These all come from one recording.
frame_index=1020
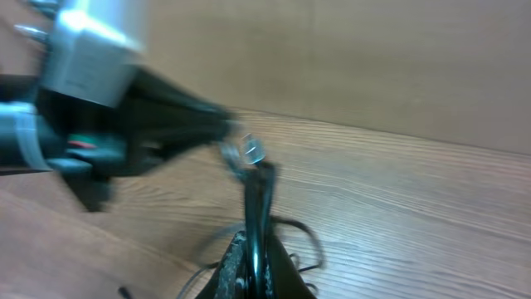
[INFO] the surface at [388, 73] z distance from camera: 460 mm
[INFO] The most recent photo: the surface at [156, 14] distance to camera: 518 mm
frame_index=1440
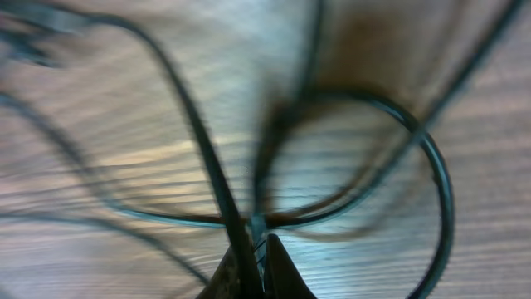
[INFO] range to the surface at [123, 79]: 120 mm
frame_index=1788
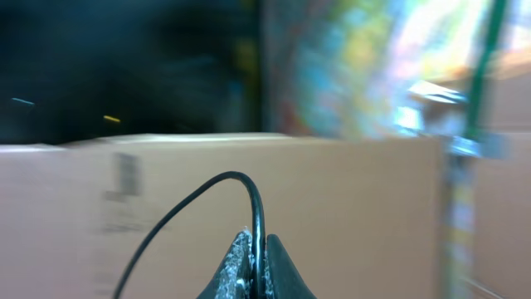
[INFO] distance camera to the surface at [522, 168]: 359 mm
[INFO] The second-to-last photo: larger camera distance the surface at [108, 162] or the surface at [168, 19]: The surface at [108, 162]
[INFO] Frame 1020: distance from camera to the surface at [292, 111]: 642 mm
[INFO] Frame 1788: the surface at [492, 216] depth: 389 mm
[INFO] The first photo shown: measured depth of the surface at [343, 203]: 529 mm
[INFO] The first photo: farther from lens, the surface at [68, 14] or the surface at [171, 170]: The surface at [171, 170]
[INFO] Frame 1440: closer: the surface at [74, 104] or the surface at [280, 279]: The surface at [280, 279]
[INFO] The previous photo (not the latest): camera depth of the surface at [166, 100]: 121 mm
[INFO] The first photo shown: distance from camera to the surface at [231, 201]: 575 mm
